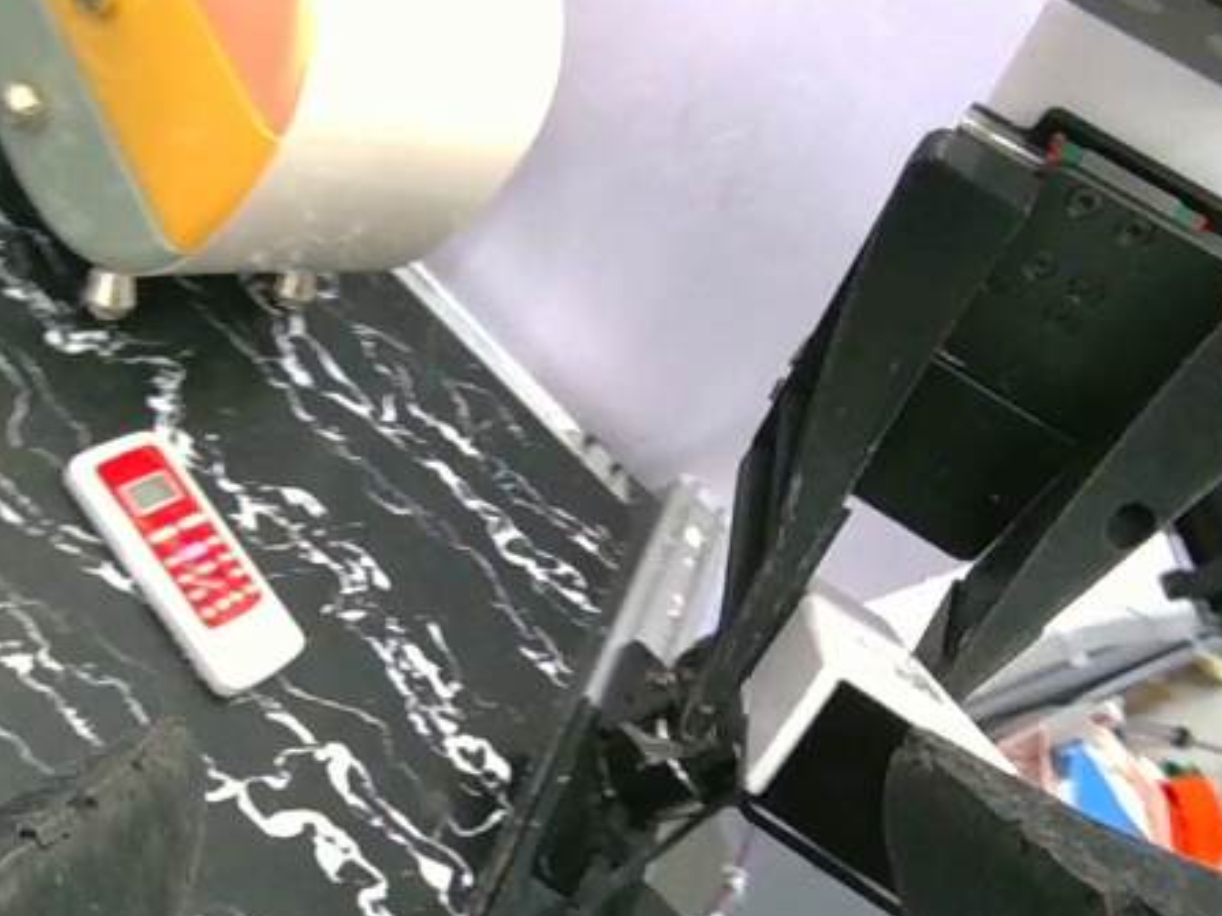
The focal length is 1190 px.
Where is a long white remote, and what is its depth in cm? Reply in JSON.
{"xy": [220, 611], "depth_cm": 56.2}
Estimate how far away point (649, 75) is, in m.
0.735
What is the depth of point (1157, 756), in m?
3.019
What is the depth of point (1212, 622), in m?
0.514
